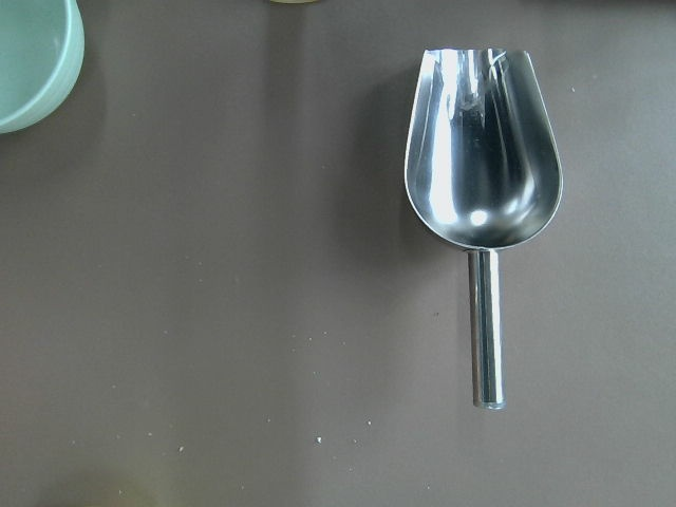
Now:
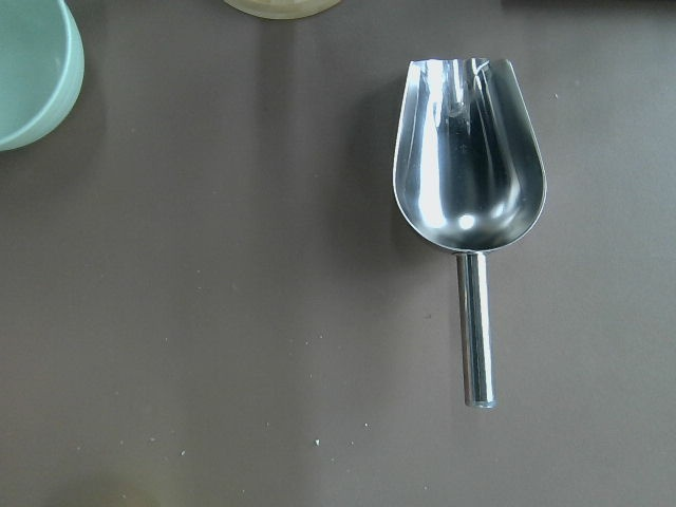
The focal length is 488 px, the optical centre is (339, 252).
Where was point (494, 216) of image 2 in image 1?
[507, 212]
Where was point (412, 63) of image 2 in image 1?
[426, 52]
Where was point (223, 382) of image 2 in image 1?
[223, 377]
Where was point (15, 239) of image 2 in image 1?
[10, 225]
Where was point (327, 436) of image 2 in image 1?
[329, 434]
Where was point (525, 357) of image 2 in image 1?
[533, 357]
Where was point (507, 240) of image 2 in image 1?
[521, 237]
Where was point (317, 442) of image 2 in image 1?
[319, 439]
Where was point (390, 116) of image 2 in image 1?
[401, 107]
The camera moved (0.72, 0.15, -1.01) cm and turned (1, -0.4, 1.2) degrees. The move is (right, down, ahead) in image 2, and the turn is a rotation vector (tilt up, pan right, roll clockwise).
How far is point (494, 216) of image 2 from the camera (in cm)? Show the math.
Match in image 1: (507, 212)
Lens distortion: small
Corrected for the turn = (507, 212) rotated by (-1, 0.4, -1.2) degrees = (510, 217)
Parallax in x = 510 − 494 = 16 px
Pixels from centre = 510 − 339 = 171 px
Depth = (focal length × move right − pixels from centre × move ahead) / parallax = (488 × 0.72 − 171 × (-1.01)) / 16 = (351.36 − (-172.71)) / 16 = 524.07 / 16 = 32.8 cm
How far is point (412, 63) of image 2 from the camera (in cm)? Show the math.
Match in image 1: (426, 52)
Lens distortion: small
Corrected for the turn = (426, 52) rotated by (-1, 0.4, -1.2) degrees = (425, 60)
Parallax in x = 425 − 412 = 13 px
Pixels from centre = 425 − 339 = 86 px
Depth = (focal length × move right − pixels from centre × move ahead) / parallax = (488 × 0.72 − 86 × (-1.01)) / 13 = (351.36 − (-86.86)) / 13 = 438.22 / 13 = 33.7 cm
